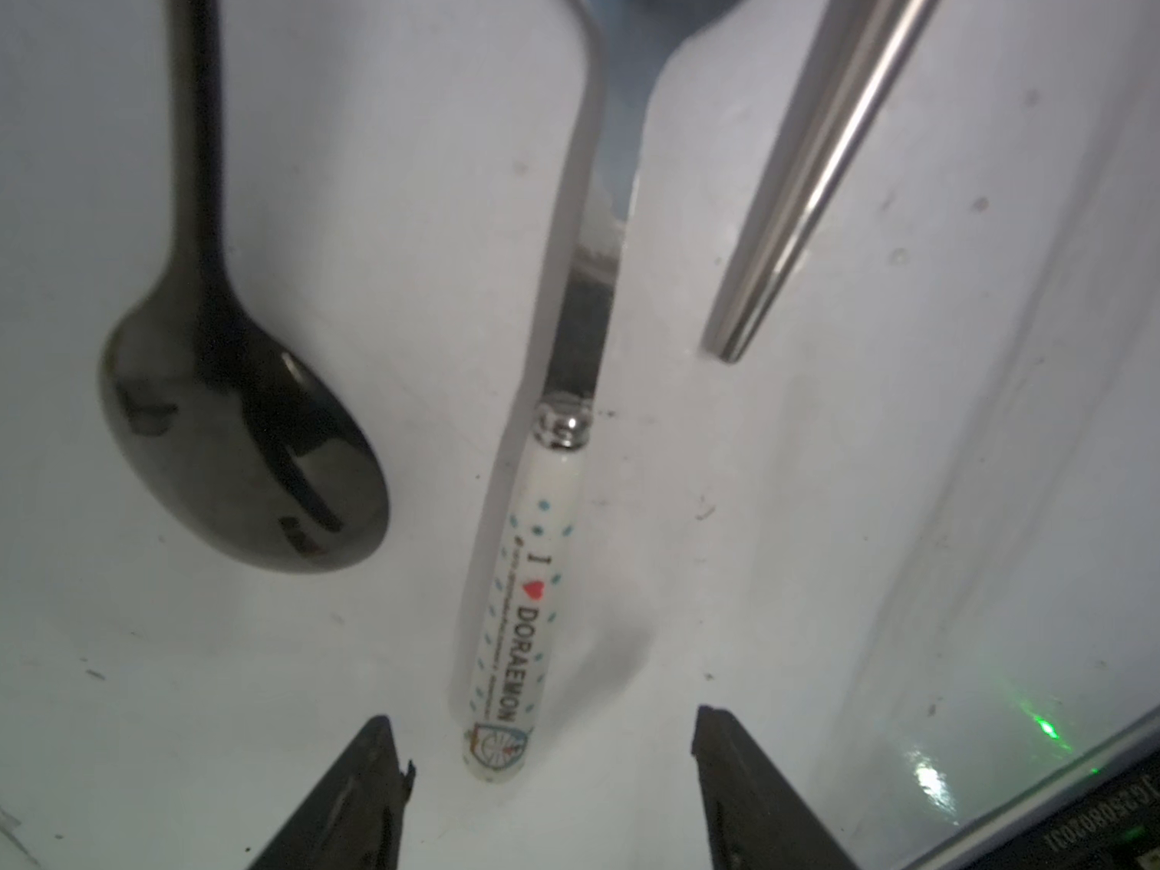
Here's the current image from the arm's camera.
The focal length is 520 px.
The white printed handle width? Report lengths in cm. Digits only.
1.2
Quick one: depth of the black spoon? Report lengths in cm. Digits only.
8.2
